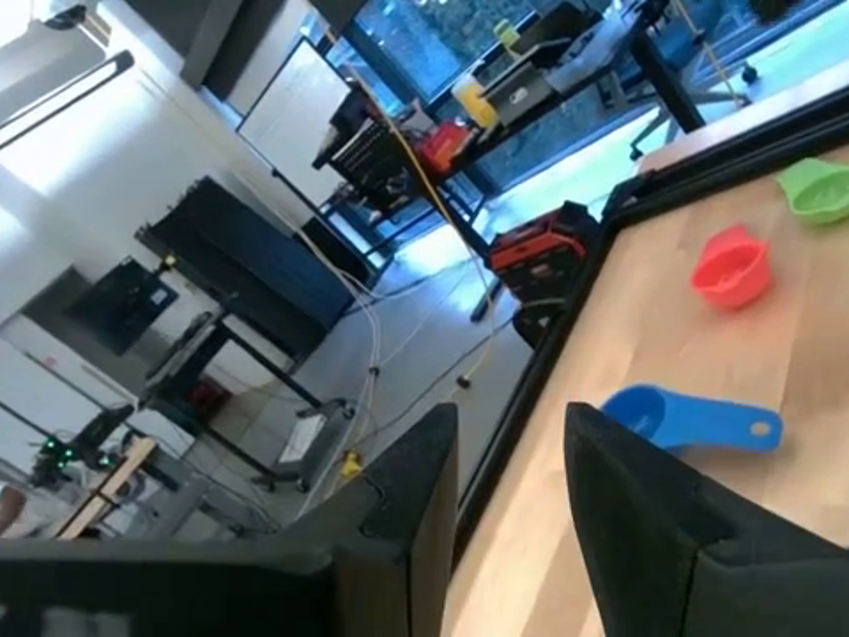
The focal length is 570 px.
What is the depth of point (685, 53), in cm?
206.8
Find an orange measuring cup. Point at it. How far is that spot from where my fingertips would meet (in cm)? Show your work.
Where the fingertips would meet: pixel (509, 424), depth: about 11.0 cm
Orange measuring cup: pixel (731, 276), depth: about 46.8 cm
Ahead = object depth - fingertip depth = 46.8 - 11.0 = 35.8 cm
Right of the fingertips: about 21.6 cm
Down from the fingertips: about -5.8 cm
Straight-line distance = sqrt(ahead^2 + right^2 + down^2) = sqrt(35.8^2 + 21.6^2 + (-5.8)^2) = 42.2 cm
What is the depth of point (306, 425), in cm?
338.8
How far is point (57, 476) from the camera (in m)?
2.922
